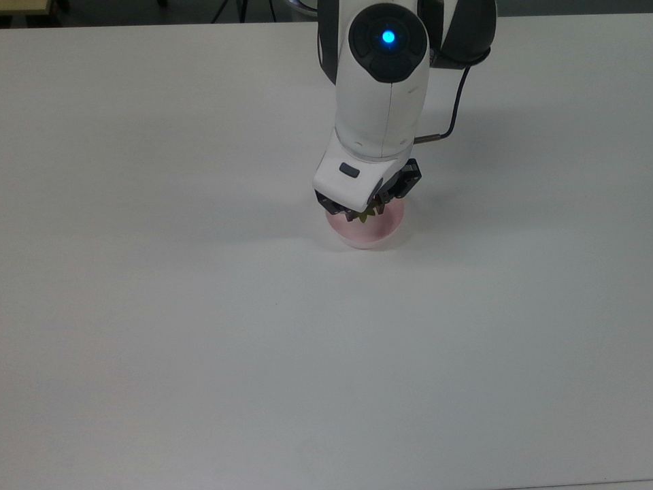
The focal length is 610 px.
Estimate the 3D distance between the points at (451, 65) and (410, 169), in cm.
16.5
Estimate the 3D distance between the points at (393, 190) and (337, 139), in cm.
18.5
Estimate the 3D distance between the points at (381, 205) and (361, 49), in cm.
32.9
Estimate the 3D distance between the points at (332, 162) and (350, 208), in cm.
5.1
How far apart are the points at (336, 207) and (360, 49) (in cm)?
29.2
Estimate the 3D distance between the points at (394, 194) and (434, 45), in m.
0.253
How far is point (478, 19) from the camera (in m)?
0.581
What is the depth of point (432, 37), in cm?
58.6
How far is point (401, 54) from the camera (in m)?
0.511
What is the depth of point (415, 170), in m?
0.764
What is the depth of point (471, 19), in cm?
58.0
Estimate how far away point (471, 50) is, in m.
0.601
